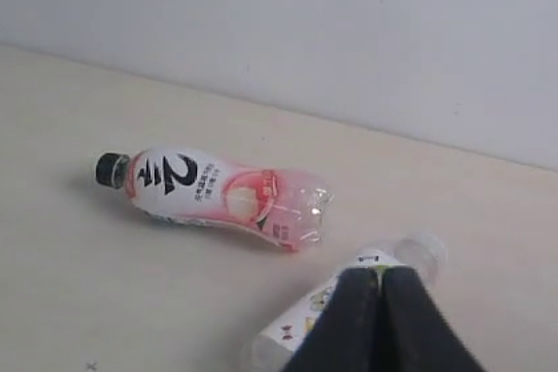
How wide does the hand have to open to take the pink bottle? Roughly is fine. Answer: 2in
